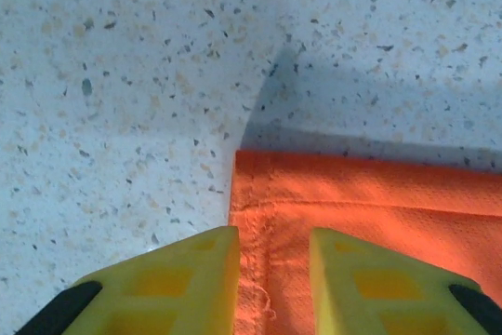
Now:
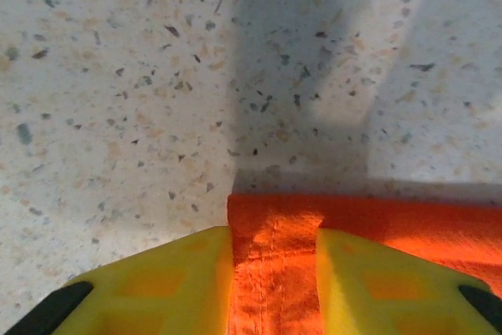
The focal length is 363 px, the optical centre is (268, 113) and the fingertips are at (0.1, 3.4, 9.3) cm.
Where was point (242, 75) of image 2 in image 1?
[257, 48]
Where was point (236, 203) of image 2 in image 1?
[242, 158]
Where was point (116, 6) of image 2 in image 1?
out of view
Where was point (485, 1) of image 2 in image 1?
[426, 3]
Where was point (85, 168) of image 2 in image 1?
[130, 118]
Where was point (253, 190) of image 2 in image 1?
[259, 140]
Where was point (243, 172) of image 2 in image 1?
[252, 124]
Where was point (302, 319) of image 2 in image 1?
[287, 258]
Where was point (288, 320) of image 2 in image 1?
[275, 259]
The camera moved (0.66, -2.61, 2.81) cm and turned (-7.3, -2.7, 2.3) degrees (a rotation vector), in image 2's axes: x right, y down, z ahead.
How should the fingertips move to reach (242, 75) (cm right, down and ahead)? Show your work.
In image 1: (257, 48)
Lens distortion: small
Without the rotation = (257, 48) rotated by (7.3, 2.7, -2.3) degrees = (270, -1)
Shift in y = -1 - 75 = -76 px
Pixels from centre = -1 - 113 = -114 px
Depth = (focal length · move down - pixels from centre · move ahead) / shift = (363 · (-2.61) - (-114) · 2.81) / (-76) = (-947.43 - (-320.34)) / (-76) = -627.09 / (-76) = 8.3 cm
Right of the camera = (x - centre x) · depth / focal length = (242 - 268) · 8.3 / 363 = -0.6 cm
Down from the camera = (y - centre y) · depth / focal length = (75 - 113) · 8.3 / 363 = -0.9 cm
Offset = (right, down, depth) - fingertips = (-0.6, -0.9, 8.3) - (0.1, 3.4, 9.3) = (-0.7, -4.3, -1.0) cm
Between the fingers? no
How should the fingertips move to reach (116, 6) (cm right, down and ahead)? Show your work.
In image 1: out of view, so can't triangulate
Estimated depth ≈ 7.8 cm
Right of the camera = (x - centre x) · depth / focal length = (116 - 268) · 7.8 / 363 = -3.3 cm
Down from the camera = (y - centre y) · depth / focal length = (6 - 113) · 7.8 / 363 = -2.3 cm
Offset = (right, down, depth) - fingertips = (-3.3, -2.3, 7.8) - (0.1, 3.4, 9.3) = (-3.4, -5.7, -1.5) cm
Between the fingers? no
